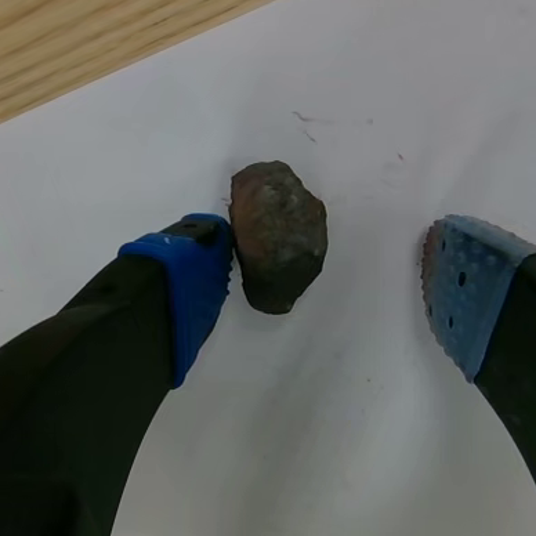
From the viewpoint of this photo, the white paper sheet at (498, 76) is 4.2 inches away.
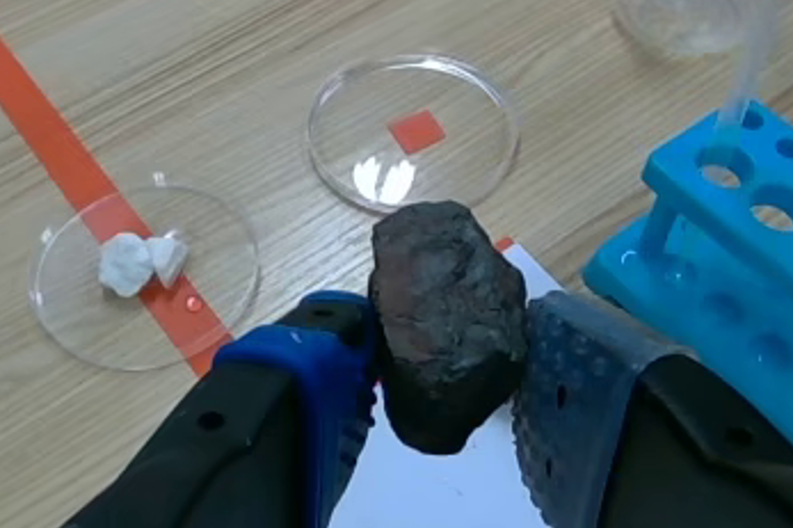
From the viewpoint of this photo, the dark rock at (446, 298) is 5.6 inches away.
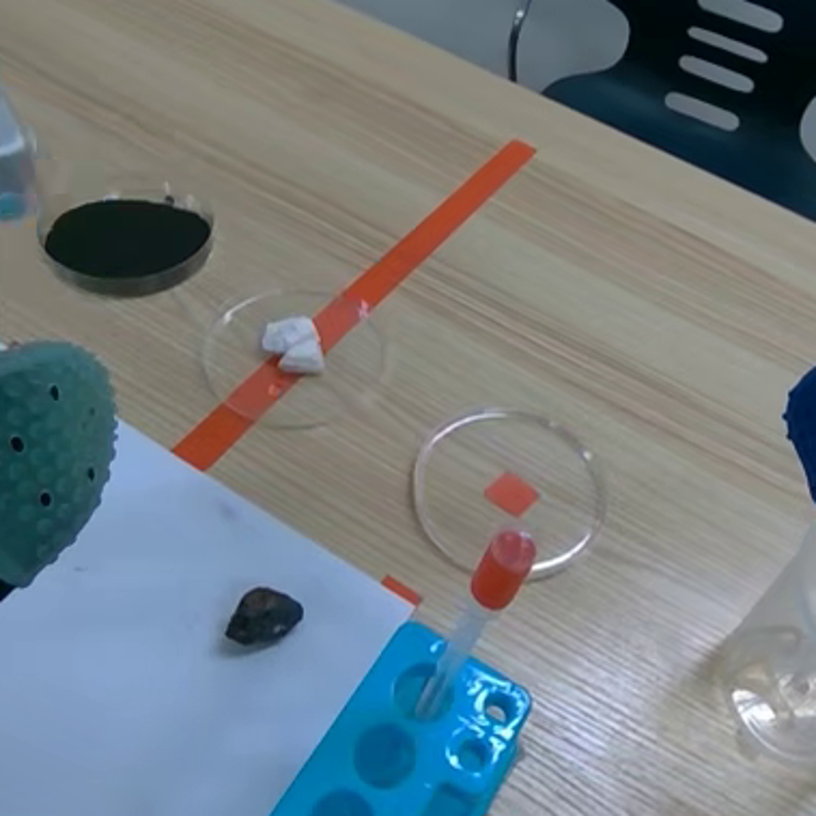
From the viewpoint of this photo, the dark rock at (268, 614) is 12.7 inches away.
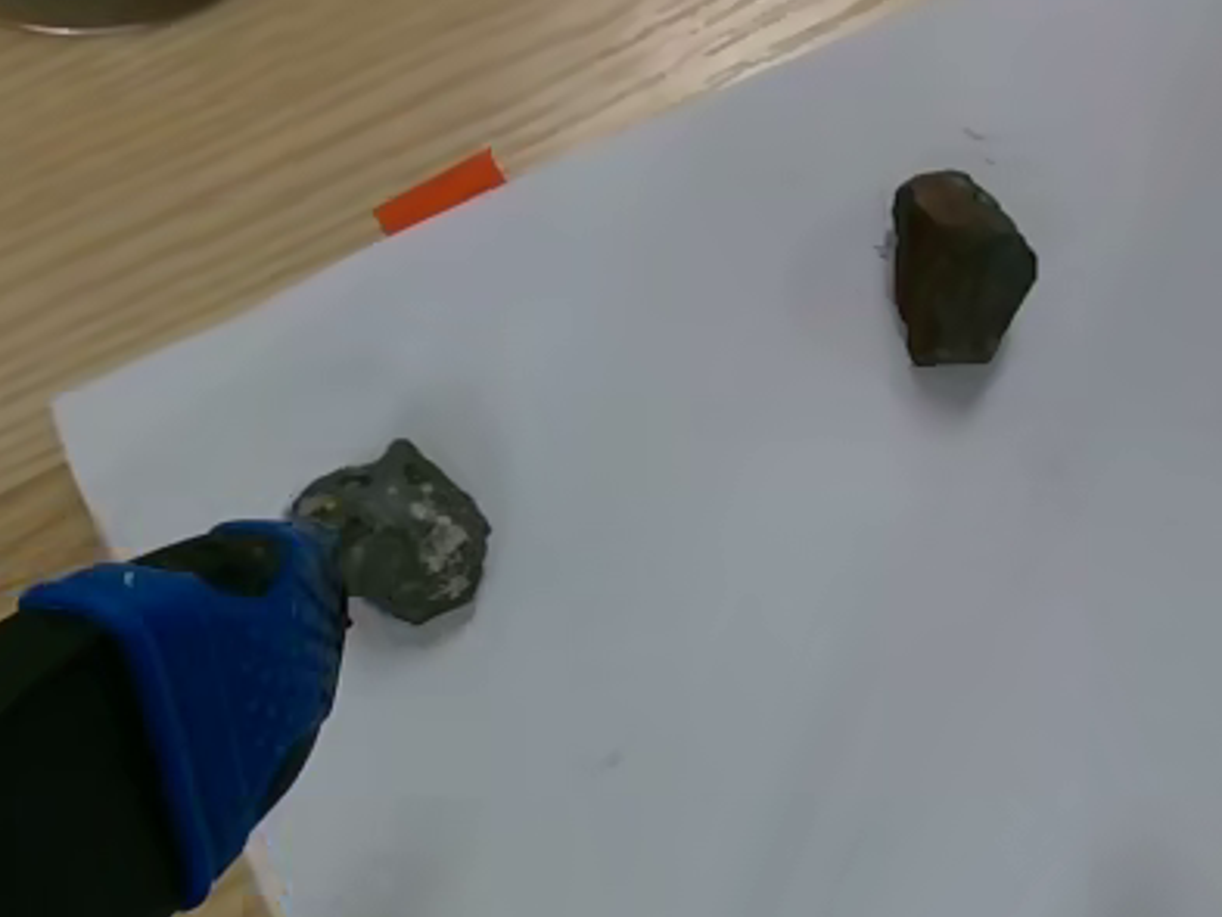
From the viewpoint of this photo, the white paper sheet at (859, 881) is 7.1 inches away.
